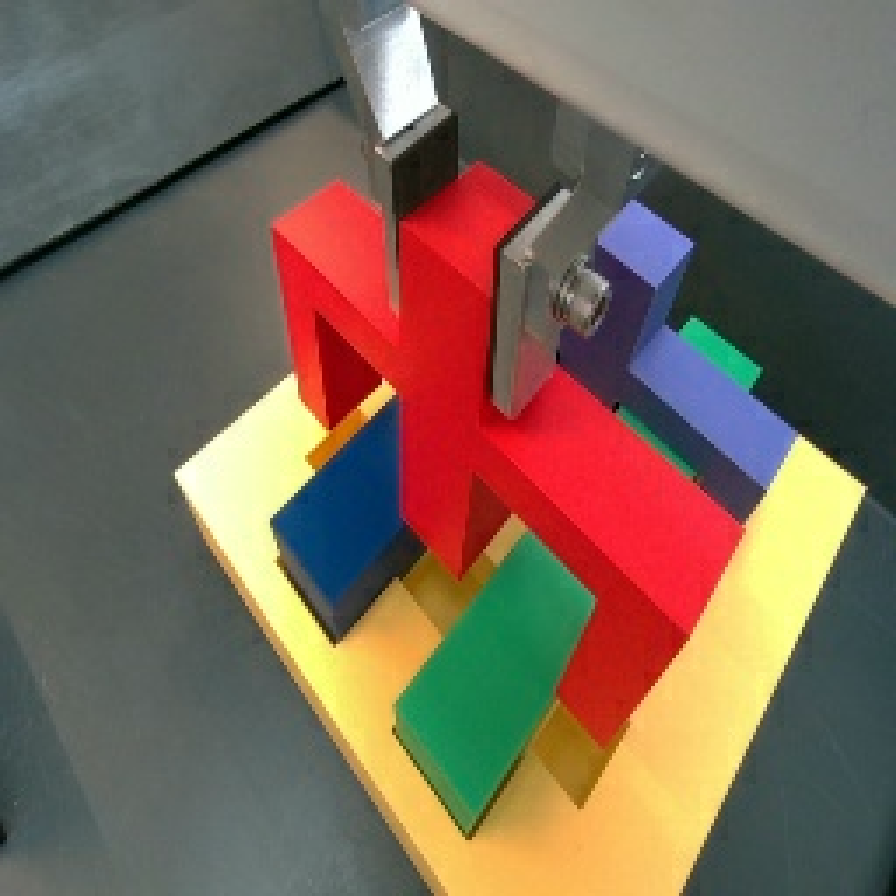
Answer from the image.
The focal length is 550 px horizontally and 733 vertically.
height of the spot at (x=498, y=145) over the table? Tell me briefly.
Its height is 0.9 inches.
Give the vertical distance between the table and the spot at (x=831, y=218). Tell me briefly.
Its height is 9.0 inches.
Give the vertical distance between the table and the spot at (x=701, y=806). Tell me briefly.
It's 2.2 inches up.
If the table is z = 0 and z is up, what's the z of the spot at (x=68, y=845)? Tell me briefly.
It's 0.0 inches up.
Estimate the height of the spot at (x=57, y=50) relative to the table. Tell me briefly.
It's 2.5 inches up.
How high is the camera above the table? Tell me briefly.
The camera is at 10.4 inches.
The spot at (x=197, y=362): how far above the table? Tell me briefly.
It's 0.0 inches up.
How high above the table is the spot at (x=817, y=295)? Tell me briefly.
Its height is 2.3 inches.
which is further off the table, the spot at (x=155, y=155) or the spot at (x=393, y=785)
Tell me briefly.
The spot at (x=393, y=785) is higher.
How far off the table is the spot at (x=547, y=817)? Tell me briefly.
It's 2.1 inches up.
